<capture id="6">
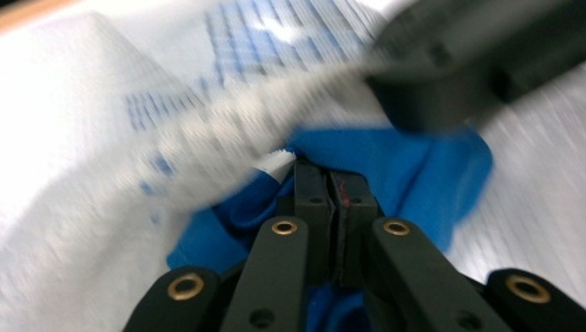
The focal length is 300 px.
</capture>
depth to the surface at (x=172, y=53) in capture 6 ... 9.5 inches
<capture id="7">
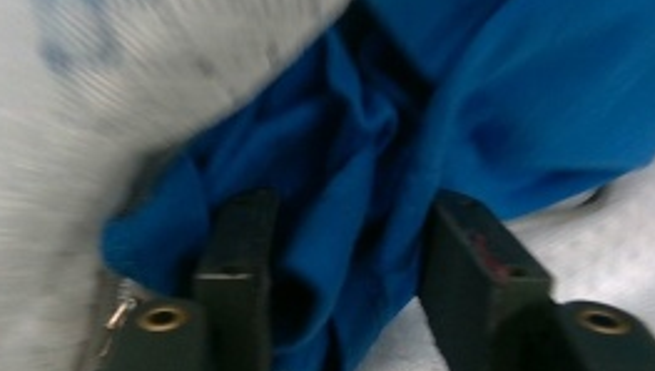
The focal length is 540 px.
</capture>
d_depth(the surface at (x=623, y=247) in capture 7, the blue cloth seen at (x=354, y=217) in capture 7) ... 2.0 inches
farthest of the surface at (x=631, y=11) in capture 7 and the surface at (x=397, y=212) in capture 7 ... the surface at (x=631, y=11) in capture 7
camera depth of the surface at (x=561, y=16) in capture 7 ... 4.3 inches
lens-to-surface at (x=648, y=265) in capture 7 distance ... 5.4 inches
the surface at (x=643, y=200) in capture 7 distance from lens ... 5.6 inches
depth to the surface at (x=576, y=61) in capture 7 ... 4.6 inches
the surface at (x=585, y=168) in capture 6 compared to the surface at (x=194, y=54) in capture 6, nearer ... the surface at (x=585, y=168) in capture 6
